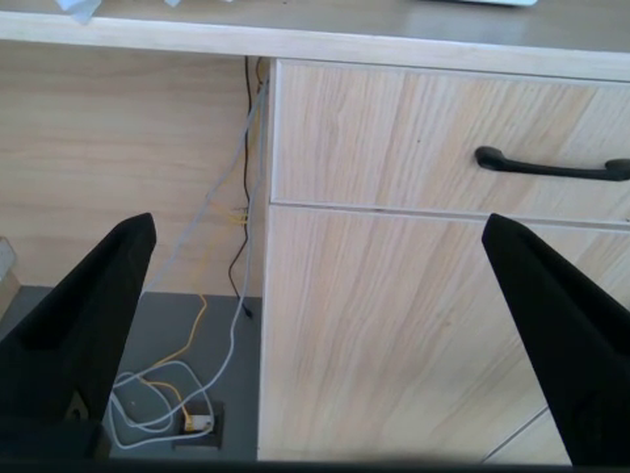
- Work out how far the point at x=596, y=79 is from the camera's viewpoint.
A: 31.4 centimeters
B: 15.3 centimeters
- A
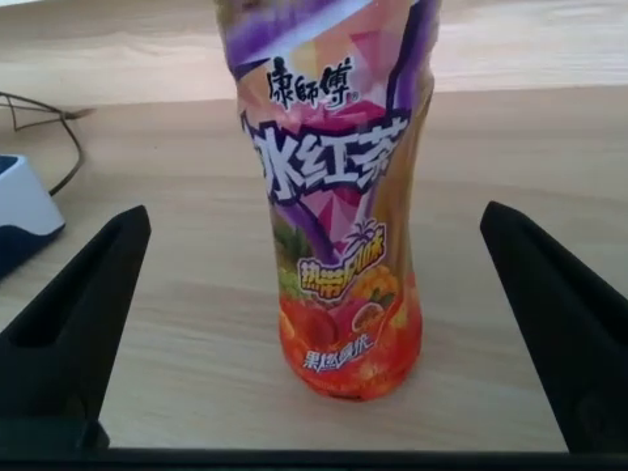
- Work out how far the point at x=376, y=121 is from the camera's viewpoint.
A: 43.2 centimeters
B: 84.0 centimeters
C: 22.2 centimeters
D: 11.4 centimeters
- D
